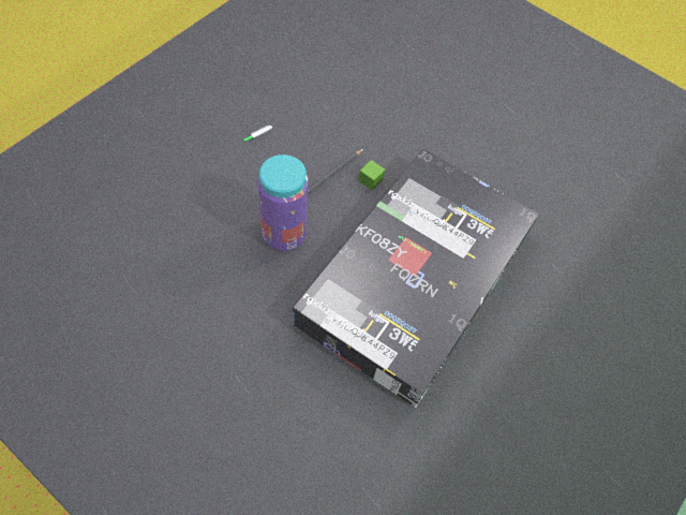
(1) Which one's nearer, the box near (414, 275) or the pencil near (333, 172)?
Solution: box
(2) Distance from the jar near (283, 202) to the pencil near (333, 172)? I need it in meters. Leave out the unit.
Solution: 0.189
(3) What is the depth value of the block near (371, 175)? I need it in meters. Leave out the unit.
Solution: 0.944
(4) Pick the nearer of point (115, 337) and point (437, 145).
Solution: point (115, 337)
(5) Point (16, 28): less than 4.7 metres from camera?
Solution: Yes.
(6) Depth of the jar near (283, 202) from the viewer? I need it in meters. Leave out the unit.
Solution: 0.796
